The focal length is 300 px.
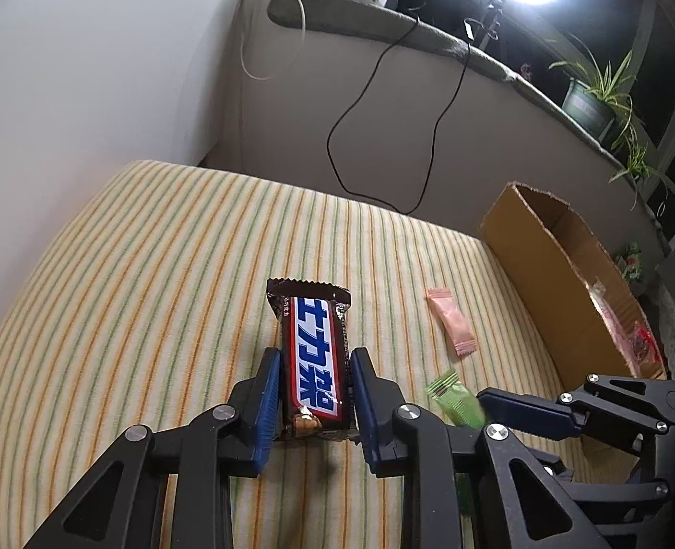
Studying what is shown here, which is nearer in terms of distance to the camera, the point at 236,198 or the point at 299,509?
the point at 299,509

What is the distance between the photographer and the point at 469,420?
0.12m

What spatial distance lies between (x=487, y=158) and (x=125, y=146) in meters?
0.60

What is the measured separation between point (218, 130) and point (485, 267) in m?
0.49

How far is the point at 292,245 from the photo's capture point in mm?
186

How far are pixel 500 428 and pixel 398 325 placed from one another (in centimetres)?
10.5

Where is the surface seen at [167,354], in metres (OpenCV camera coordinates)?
(-0.078, 0.037, 0.117)

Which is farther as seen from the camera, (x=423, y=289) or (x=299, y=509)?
(x=423, y=289)

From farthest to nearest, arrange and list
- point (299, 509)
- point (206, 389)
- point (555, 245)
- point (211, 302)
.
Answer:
point (555, 245), point (211, 302), point (206, 389), point (299, 509)

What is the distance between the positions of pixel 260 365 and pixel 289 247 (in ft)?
0.31

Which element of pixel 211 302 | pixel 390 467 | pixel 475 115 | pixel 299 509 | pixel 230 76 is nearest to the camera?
pixel 390 467

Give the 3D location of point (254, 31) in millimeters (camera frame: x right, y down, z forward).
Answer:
(-124, -397, 345)

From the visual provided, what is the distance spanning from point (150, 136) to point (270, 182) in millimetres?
177

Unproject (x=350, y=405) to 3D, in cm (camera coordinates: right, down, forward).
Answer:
(0.5, 5.0, 10.4)

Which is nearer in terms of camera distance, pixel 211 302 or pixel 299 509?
pixel 299 509

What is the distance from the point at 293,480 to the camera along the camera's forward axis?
0.10m

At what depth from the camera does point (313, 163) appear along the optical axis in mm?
520

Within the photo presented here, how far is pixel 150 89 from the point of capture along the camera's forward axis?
0.700ft

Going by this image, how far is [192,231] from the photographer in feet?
0.55

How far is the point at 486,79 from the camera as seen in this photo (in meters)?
0.39

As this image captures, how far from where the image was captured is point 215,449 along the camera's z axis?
0.199 feet

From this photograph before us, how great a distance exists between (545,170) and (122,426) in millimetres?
758

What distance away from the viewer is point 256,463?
63 mm
